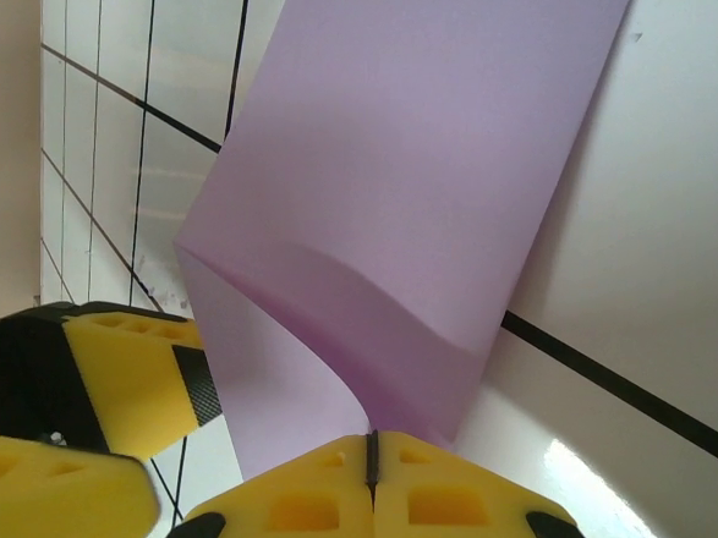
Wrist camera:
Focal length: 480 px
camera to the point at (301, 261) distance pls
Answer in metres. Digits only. 0.135
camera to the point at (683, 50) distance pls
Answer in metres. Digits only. 0.078
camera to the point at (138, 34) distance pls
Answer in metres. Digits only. 0.269
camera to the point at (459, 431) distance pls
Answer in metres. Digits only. 0.116
